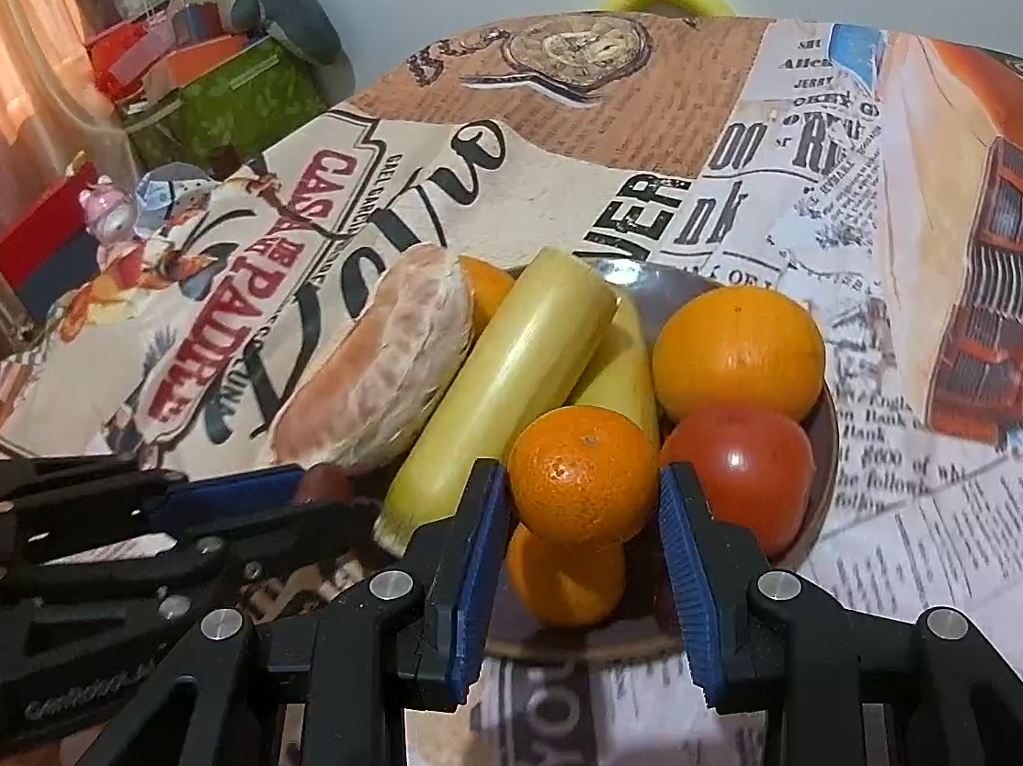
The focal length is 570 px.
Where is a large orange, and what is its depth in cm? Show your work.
Location: (740, 343)
Edge pixels: (652, 354), (823, 352)
Size in the image = √((823 - 652)² + (354 - 352)²) = 171 px
True size ≈ 6.1 cm
Depth = focal length · true size / size in the image = 570 · 6.1 / 171 = 20.3 cm
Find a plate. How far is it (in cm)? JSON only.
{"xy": [642, 625], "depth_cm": 14.8}
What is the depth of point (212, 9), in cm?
108.7
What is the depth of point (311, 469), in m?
0.168
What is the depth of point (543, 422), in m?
0.125
